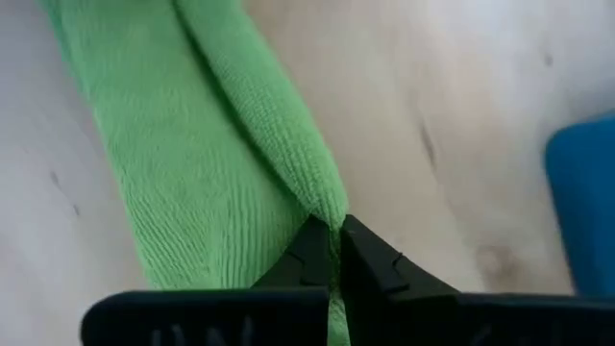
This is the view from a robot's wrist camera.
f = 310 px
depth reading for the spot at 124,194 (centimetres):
13.3
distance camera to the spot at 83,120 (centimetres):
13.4
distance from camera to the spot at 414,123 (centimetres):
16.1
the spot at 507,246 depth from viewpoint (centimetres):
17.5
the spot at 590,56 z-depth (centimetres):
17.8
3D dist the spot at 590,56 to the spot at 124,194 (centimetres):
25.8
